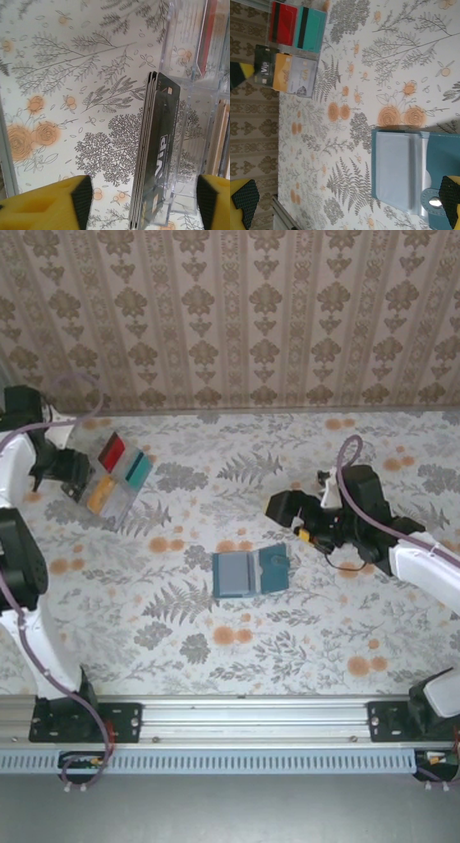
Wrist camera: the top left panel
What is the two-direction offset between the gripper axis and the black card near <156, 153>?
Right by 8 millimetres, up by 1 millimetre

what is distance of the black card near <156, 153> to the camera
Roughly 113 millimetres

